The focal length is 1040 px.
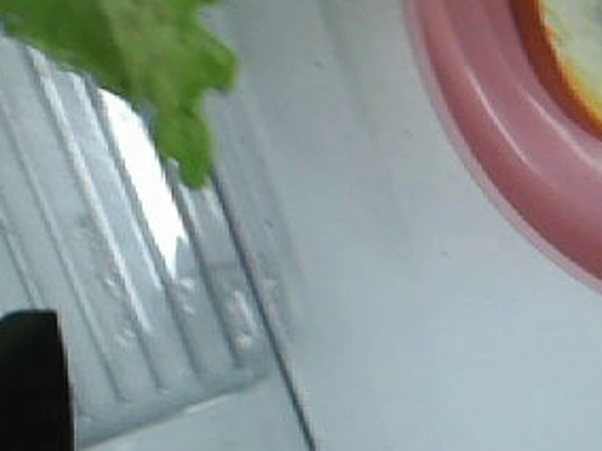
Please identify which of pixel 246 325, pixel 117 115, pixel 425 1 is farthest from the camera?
pixel 246 325

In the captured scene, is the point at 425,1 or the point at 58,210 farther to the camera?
the point at 58,210

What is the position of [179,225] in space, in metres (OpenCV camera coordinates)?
(-0.033, 0.000, 0.288)

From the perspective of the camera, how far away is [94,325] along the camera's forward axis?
0.968ft

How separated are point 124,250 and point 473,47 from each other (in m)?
0.108

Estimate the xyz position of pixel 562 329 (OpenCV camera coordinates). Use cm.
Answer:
(7.7, 3.1, 30.7)

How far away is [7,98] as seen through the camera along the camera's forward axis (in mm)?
275

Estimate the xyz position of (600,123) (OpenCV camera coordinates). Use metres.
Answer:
(0.078, -0.026, 0.265)

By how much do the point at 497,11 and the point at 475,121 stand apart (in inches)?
1.19

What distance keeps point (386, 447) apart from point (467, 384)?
0.098 feet

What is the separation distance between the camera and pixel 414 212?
0.294 m

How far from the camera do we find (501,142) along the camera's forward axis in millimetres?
273

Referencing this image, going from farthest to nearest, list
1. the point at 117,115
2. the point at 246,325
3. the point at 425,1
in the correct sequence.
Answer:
the point at 246,325 > the point at 117,115 > the point at 425,1

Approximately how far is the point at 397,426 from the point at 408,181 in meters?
0.073

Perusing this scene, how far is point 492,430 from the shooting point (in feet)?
1.033

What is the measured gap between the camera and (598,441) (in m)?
0.318

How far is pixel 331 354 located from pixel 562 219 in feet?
0.251

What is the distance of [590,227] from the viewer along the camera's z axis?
282 millimetres

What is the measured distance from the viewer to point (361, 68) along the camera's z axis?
28.0 centimetres

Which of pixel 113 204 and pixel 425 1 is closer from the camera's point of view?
pixel 425 1

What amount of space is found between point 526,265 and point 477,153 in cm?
5.4

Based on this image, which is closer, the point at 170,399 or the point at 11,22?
the point at 11,22

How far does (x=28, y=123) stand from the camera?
0.277 metres
